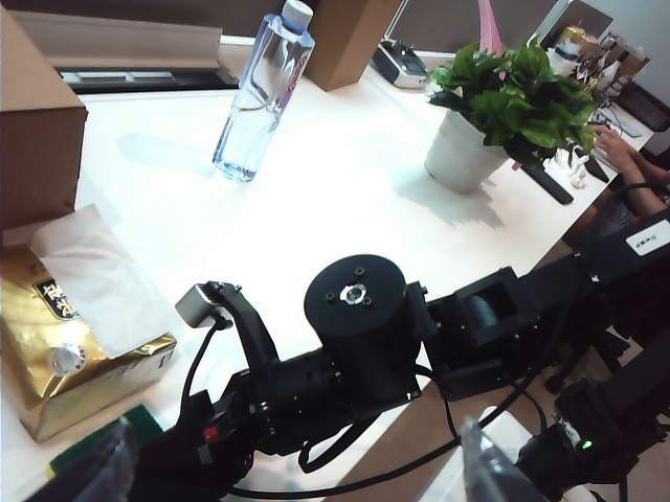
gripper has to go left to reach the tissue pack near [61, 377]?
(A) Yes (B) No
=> A
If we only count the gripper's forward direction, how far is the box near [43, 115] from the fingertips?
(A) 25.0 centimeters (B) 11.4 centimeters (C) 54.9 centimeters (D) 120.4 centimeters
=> A
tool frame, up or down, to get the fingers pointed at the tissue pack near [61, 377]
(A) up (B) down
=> B
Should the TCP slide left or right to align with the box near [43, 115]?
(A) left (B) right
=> A
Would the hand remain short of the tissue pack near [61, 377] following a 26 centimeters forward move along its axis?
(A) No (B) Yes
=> A
